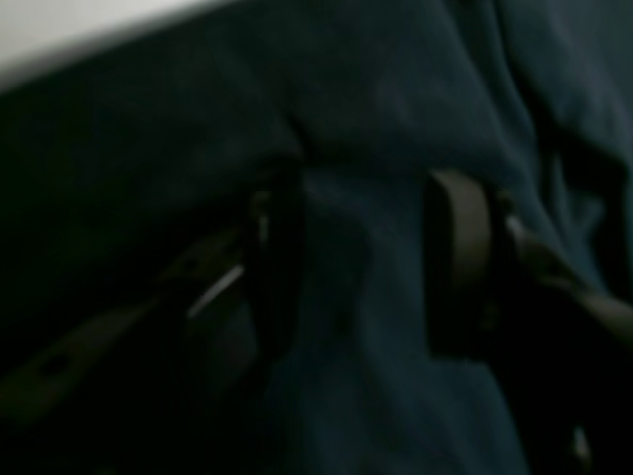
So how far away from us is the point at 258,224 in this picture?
Roughly 93 millimetres from the viewpoint.
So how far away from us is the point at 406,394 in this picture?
Roughly 122 millimetres from the viewpoint.
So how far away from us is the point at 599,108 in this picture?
Roughly 166 millimetres from the viewpoint.
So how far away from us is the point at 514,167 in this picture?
Roughly 148 millimetres from the viewpoint.
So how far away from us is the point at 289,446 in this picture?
Roughly 109 millimetres from the viewpoint.
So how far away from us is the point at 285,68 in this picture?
Roughly 124 millimetres from the viewpoint.
